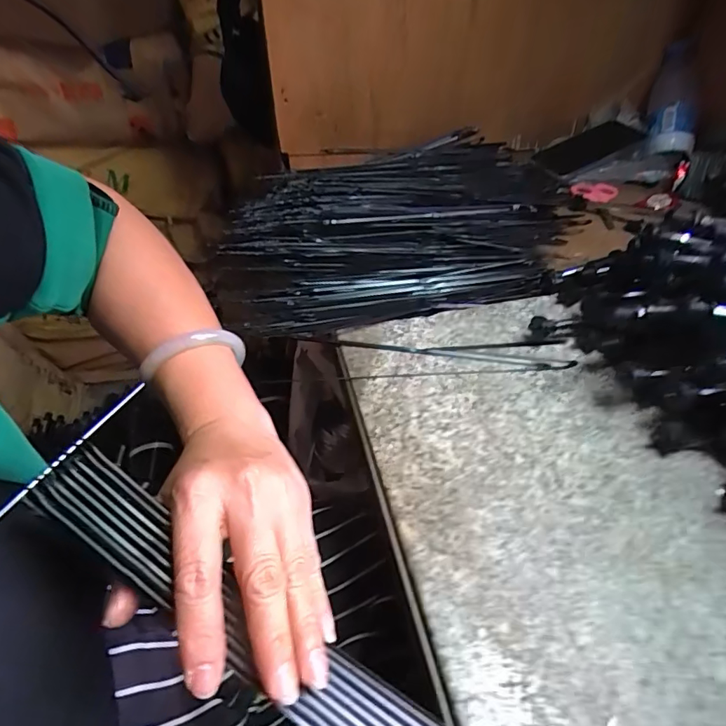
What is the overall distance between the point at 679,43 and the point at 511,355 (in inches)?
24.34

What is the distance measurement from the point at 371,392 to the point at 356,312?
0.321ft

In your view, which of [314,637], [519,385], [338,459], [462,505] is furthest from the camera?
[338,459]

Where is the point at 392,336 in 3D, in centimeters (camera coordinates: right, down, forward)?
(2.6, -2.4, 42.7)

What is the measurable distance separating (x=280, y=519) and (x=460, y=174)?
0.485m

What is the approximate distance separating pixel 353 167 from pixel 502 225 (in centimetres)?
18.8

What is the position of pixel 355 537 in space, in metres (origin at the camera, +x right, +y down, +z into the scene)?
(-0.007, 0.166, 0.450)

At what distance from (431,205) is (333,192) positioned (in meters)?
0.111

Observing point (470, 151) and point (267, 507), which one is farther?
point (470, 151)

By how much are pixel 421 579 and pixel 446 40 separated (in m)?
0.817

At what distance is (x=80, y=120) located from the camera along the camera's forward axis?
0.963 meters

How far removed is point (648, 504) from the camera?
12.42 inches

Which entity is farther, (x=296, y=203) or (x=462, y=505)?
(x=296, y=203)

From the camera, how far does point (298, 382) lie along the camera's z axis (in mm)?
900

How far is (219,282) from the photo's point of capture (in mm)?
460

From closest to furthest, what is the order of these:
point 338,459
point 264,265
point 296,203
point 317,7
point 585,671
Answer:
point 585,671, point 264,265, point 296,203, point 317,7, point 338,459

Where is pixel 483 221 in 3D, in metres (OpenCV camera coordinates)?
(0.135, -0.159, 0.532)

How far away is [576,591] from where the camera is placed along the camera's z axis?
0.909ft

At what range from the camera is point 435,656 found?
255mm

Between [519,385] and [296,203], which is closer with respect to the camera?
[519,385]

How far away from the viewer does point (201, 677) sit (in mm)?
188

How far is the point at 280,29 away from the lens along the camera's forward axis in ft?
2.176

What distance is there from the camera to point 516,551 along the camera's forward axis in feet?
0.960
